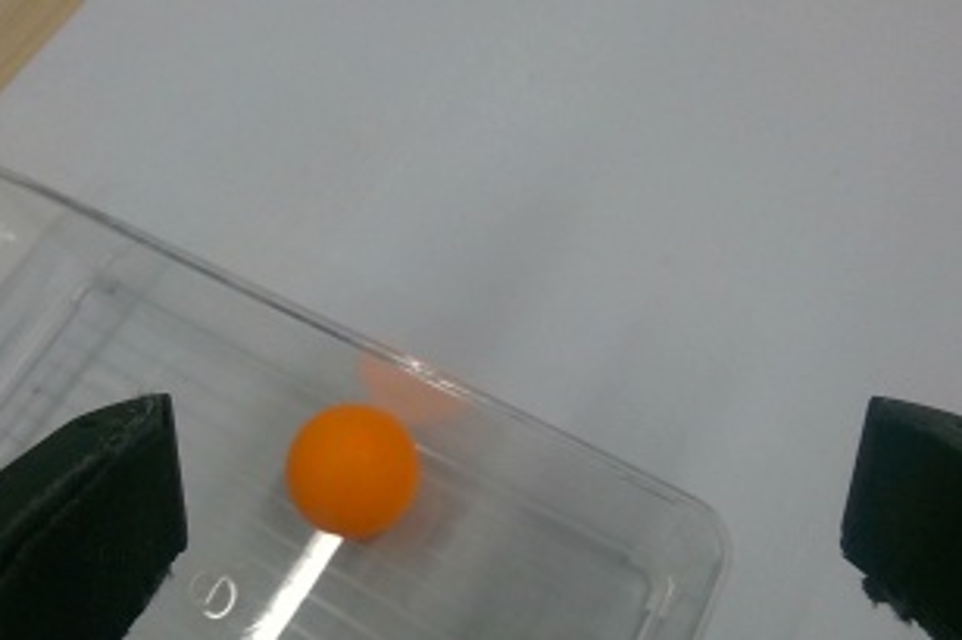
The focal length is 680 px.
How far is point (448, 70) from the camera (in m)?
0.300
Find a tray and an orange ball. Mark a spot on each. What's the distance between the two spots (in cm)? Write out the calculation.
Tray: at (488, 632), depth ~ 21.1 cm
Orange ball: at (354, 463), depth ~ 19.4 cm
Offset across the image ~ 6.7 cm
Depth offset = 21.1 - 19.4 = 1.7 cm
Distance = sqrt(offset across the image**2 + depth offset**2) = sqrt(6.7**2 + 1.7**2) = 6.9 cm
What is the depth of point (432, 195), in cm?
27.6
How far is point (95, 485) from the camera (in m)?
0.068
